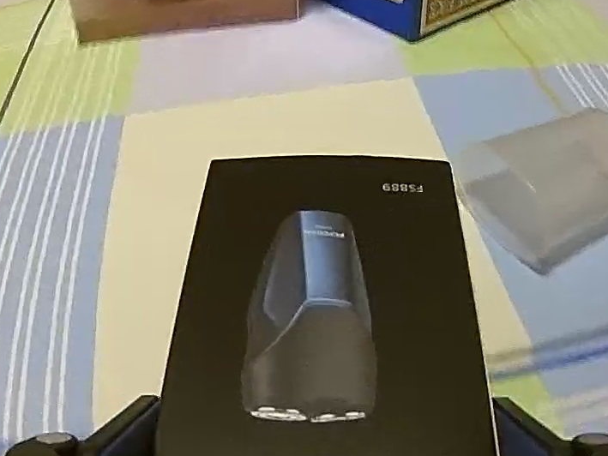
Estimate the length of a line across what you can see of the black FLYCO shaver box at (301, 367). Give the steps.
Actual size ≈ 7.2 cm
Edges: (167, 362), (484, 374)
Apparent size = √((484 - 167)² + (374 - 362)²) = 317 px
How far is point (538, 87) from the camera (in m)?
0.310
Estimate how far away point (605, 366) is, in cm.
19.9
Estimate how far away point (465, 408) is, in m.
0.135
